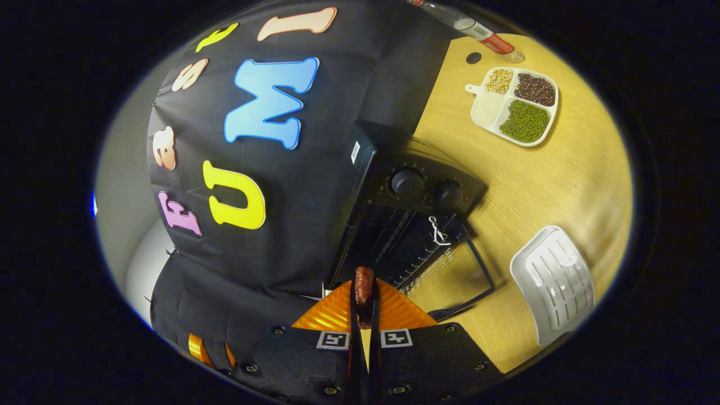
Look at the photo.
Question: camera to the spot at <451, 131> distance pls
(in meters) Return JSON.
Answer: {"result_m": 0.297}

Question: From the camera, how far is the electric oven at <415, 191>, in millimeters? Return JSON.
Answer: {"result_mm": 189}

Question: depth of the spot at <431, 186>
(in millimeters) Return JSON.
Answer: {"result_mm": 205}

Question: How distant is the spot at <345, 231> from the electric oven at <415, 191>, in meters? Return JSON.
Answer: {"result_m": 0.113}

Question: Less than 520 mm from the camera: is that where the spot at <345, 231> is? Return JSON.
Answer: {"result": true}

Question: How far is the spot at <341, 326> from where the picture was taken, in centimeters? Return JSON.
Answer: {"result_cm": 7.2}

